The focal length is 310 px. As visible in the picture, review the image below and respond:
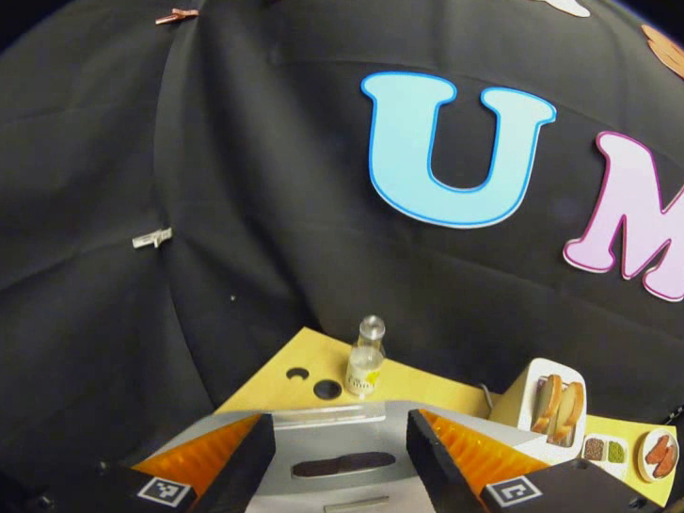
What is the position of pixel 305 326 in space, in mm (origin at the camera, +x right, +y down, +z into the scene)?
(-91, 194, 718)

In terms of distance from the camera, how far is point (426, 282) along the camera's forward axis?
1.842ft

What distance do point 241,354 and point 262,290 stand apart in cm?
28.7

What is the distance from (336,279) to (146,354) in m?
0.596

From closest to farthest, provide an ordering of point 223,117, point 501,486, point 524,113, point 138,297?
point 501,486, point 524,113, point 223,117, point 138,297

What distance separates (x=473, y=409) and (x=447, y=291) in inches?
11.28

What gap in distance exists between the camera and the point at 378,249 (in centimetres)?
57.6

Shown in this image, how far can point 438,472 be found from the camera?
81 mm

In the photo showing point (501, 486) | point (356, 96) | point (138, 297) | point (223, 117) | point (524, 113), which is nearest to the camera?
point (501, 486)

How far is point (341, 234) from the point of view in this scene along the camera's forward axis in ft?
1.938

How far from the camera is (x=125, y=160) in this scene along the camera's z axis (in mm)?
519

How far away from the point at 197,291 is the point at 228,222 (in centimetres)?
24.3

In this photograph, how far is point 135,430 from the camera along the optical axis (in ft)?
2.093

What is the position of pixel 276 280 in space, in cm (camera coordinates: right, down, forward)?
(-15.6, 6.4, 69.6)

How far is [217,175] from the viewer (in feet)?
2.044

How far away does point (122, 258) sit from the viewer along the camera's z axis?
58.1 centimetres

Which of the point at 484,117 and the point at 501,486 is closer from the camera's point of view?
the point at 501,486

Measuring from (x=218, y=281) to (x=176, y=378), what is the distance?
16.12 inches

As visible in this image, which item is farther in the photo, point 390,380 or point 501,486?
point 390,380

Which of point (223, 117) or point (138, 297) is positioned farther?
point (138, 297)

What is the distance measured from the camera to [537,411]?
311 millimetres

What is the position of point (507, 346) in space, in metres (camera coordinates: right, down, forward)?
(0.350, 0.205, 0.536)

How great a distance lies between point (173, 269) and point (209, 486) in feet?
2.474
